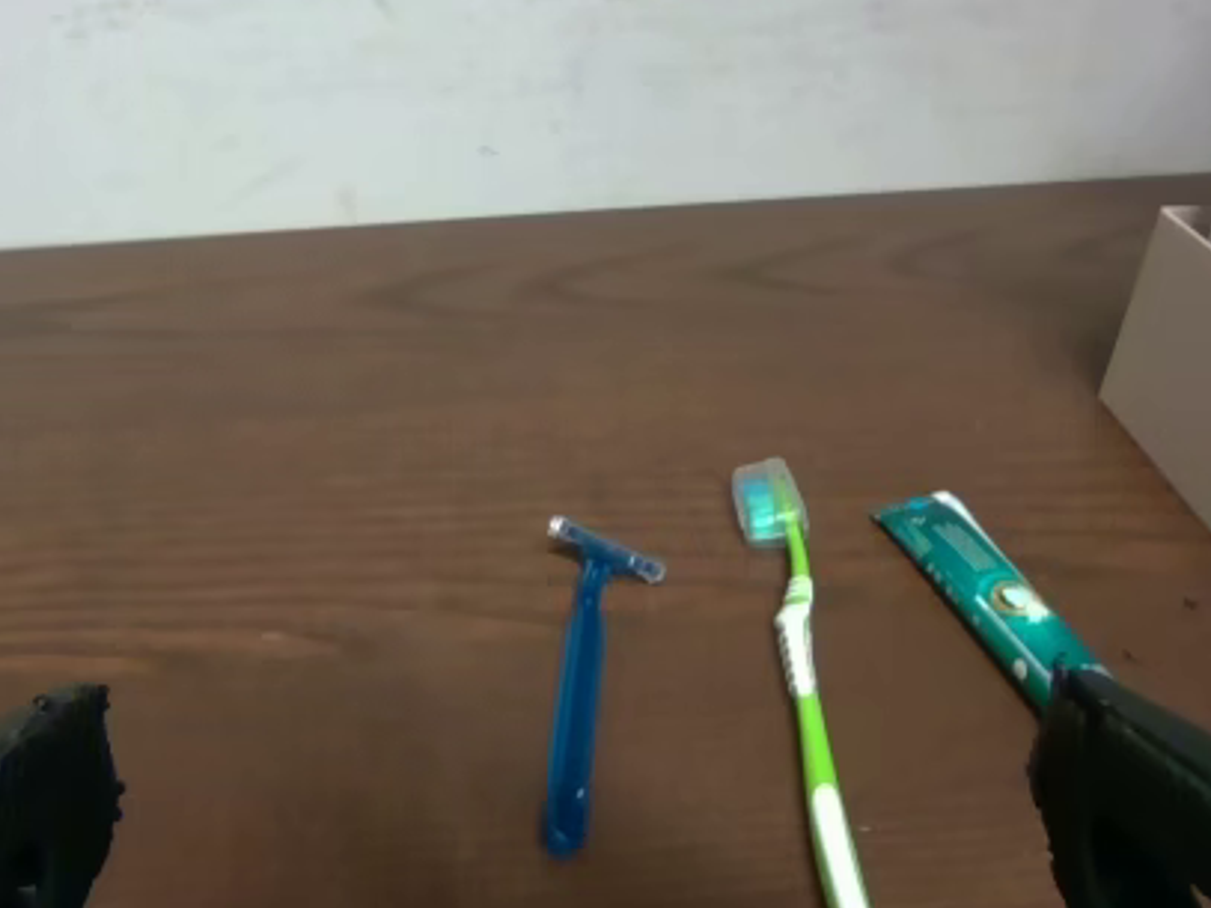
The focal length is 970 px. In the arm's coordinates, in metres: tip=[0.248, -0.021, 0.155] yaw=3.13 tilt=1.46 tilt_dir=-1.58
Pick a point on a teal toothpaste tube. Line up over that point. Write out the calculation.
Teal toothpaste tube: pixel (1028, 638)
Going straight down, the gripper lands: below the image
Offset right in the image ≈ 0.145 m
Offset up in the image ≈ 0.148 m
Image right, in the arm's axes = (cos(yaw), sin(yaw)) = (cos(3.13), sin(3.13)) = (-1.000, 0.012)
Image up, in the arm's axes = (-sin(yaw), cos(yaw)) = (-0.012, -1.000)
Move = offset right * image right + offset up * image up = 0.145 * (-1.000, 0.012) + 0.148 * (-0.012, -1.000) = (-0.147, -0.146) m
Target = tip + move = (0.248, -0.021) + (-0.147, -0.146) = (0.101, -0.167) m
Length of the move = sqrt((-0.147)^2 + (-0.146)^2) = 0.207 m
Lined up to begin with (within 0.02 m)? 0.207 >= 0.02, so no
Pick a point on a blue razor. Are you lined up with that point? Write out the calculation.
Blue razor: pixel (611, 561)
Going straight down, the gripper lands: below the image
Offset right in the image ≈ 0.020 m
Offset up in the image ≈ 0.199 m
Image right, in the arm's axes = (cos(yaw), sin(yaw)) = (cos(3.13), sin(3.13)) = (-1.000, 0.012)
Image up, in the arm's axes = (-sin(yaw), cos(yaw)) = (-0.012, -1.000)
Move = offset right * image right + offset up * image up = 0.020 * (-1.000, 0.012) + 0.199 * (-0.012, -1.000) = (-0.022, -0.199) m
Target = tip + move = (0.248, -0.021) + (-0.022, -0.199) = (0.226, -0.220) m
Length of the move = sqrt((-0.022)^2 + (-0.199)^2) = 0.200 m
Lined up (within 0.02 m)? 0.200 >= 0.02, so no
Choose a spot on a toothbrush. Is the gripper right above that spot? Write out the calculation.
Toothbrush: pixel (769, 504)
Going straight down, the gripper lands: below the image
Offset right in the image ≈ 0.078 m
Offset up in the image ≈ 0.218 m
Image right, in the arm's axes = (cos(yaw), sin(yaw)) = (cos(3.13), sin(3.13)) = (-1.000, 0.012)
Image up, in the arm's axes = (-sin(yaw), cos(yaw)) = (-0.012, -1.000)
Move = offset right * image right + offset up * image up = 0.078 * (-1.000, 0.012) + 0.218 * (-0.012, -1.000) = (-0.081, -0.217) m
Target = tip + move = (0.248, -0.021) + (-0.081, -0.217) = (0.167, -0.238) m
Length of the move = sqrt((-0.081)^2 + (-0.217)^2) = 0.232 m
Lined up (within 0.02 m)? 0.232 >= 0.02, so no
